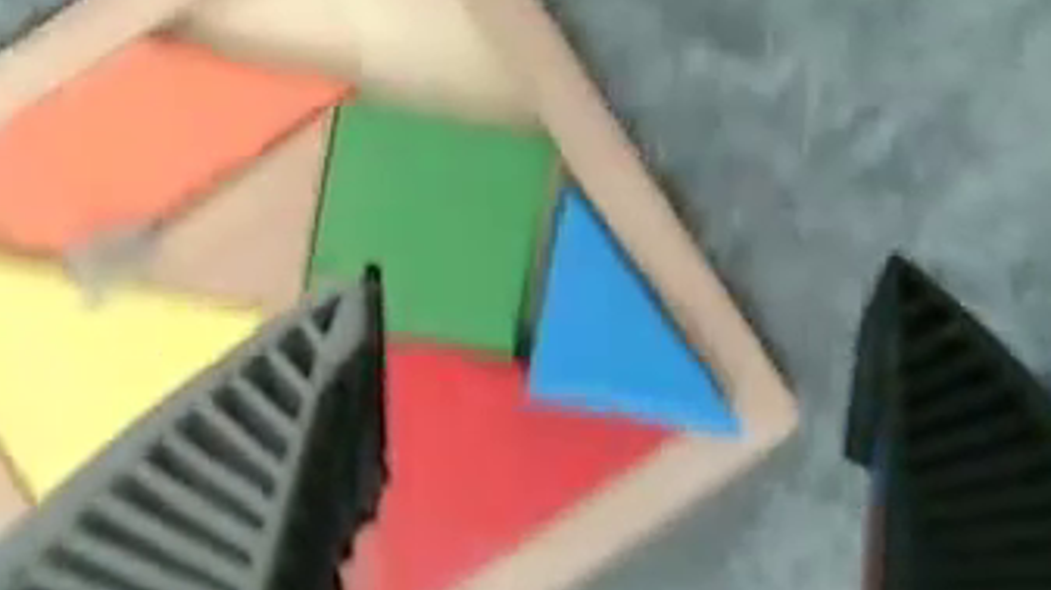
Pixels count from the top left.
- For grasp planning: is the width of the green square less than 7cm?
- Yes
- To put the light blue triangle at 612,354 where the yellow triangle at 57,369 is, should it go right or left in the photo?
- Left
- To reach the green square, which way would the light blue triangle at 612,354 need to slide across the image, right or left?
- Left
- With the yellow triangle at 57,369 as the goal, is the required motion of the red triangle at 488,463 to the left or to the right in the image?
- Left
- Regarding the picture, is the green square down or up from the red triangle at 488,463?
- Up
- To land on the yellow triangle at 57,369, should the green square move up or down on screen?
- Down
